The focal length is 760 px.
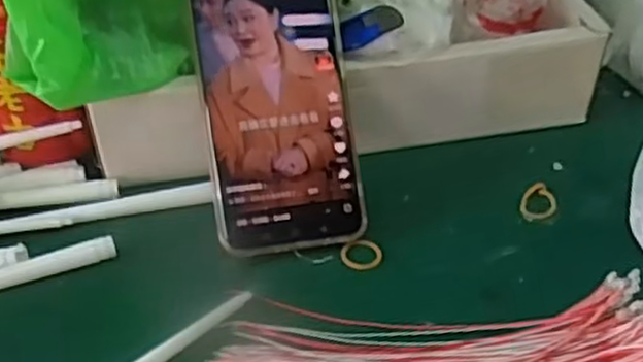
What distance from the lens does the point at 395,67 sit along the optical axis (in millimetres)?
437

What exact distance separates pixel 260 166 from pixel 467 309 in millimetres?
129

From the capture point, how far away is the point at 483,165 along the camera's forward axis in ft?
1.525

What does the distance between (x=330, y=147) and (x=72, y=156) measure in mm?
166

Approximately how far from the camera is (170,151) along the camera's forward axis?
44.7 centimetres

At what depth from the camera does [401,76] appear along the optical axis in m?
0.440

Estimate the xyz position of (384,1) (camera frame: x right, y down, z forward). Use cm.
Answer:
(3.4, -9.8, 43.4)

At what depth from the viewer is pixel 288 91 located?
409 millimetres

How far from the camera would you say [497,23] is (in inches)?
19.39

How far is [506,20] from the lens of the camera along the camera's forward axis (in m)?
0.493

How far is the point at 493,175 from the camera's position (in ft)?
1.497

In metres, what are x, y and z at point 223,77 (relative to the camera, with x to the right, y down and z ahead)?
(-0.053, -0.054, 0.406)

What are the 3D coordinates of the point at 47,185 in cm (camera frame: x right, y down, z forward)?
(-15.9, 0.3, 43.5)

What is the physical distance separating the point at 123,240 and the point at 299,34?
14.6 centimetres

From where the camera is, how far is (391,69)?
0.437 m
